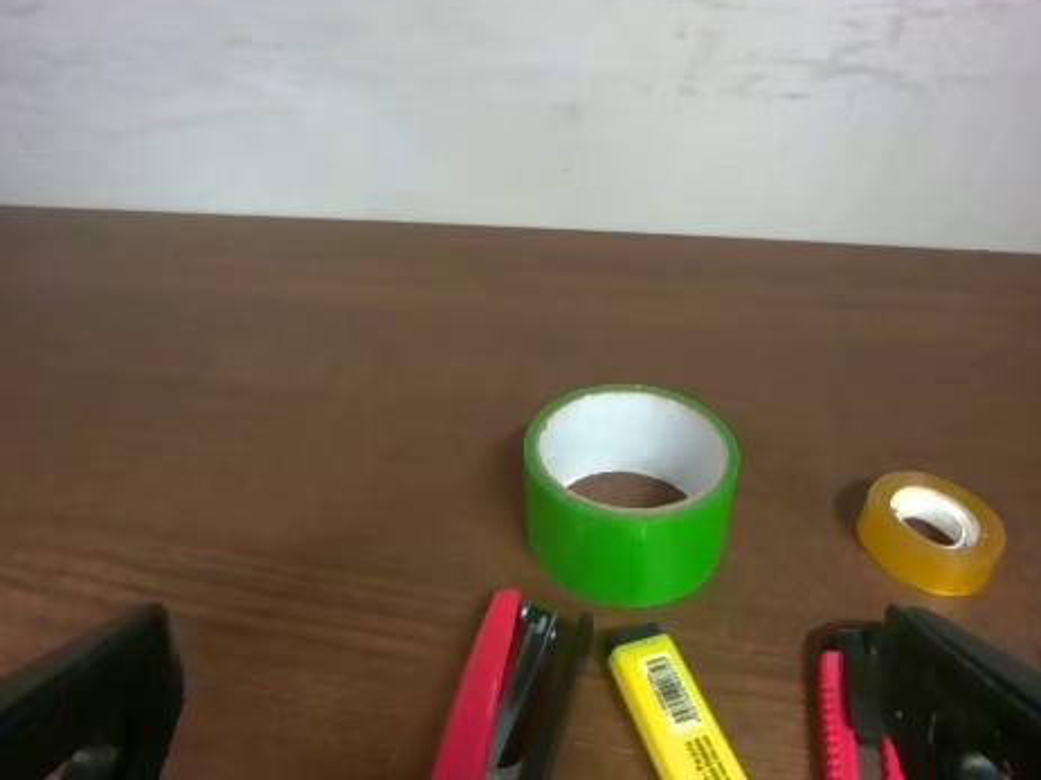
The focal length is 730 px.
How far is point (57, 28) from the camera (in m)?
0.602
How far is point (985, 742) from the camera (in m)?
0.074
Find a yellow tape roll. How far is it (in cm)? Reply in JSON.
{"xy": [911, 497], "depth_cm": 32.4}
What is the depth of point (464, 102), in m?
0.585
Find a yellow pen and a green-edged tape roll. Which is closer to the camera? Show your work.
Yellow pen: pixel (686, 745), depth ≈ 23.2 cm
Green-edged tape roll: pixel (632, 556), depth ≈ 27.9 cm
Comparison: 23.2 < 27.9
Closer: yellow pen
